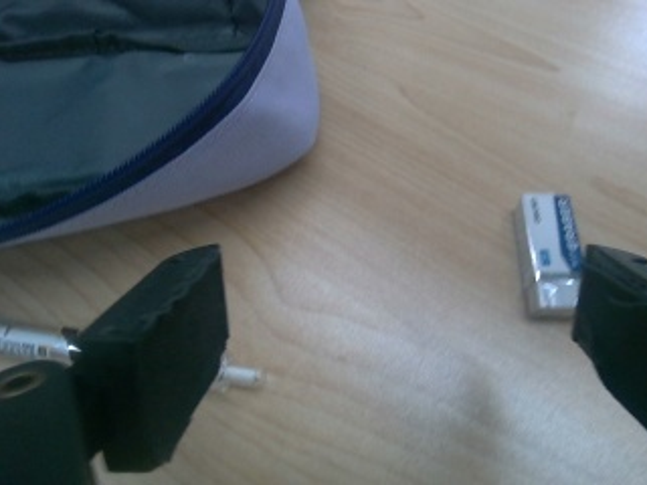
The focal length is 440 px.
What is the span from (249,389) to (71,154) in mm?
115

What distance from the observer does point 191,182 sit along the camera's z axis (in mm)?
140

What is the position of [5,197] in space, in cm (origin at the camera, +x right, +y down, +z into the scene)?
(-11.3, -1.6, 16.6)

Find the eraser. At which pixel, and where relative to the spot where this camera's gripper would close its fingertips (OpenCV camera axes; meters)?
(550, 251), offset (0.057, -0.003, 0.029)

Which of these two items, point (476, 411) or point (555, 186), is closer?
point (476, 411)

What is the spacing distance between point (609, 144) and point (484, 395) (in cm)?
11.9

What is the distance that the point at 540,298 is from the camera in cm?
13.5

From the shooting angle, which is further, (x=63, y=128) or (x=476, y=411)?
(x=63, y=128)

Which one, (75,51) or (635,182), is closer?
(635,182)

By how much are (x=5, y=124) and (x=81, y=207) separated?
0.320 feet

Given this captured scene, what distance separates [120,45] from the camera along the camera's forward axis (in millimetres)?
211

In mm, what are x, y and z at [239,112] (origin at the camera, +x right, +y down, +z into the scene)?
(-25, -39, 135)

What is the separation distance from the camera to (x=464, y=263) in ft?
0.504

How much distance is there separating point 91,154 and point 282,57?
8.4 centimetres

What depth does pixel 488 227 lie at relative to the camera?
0.524 ft

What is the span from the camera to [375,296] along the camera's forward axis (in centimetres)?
15.1

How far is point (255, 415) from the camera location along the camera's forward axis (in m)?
0.137

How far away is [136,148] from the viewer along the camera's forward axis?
0.176 m
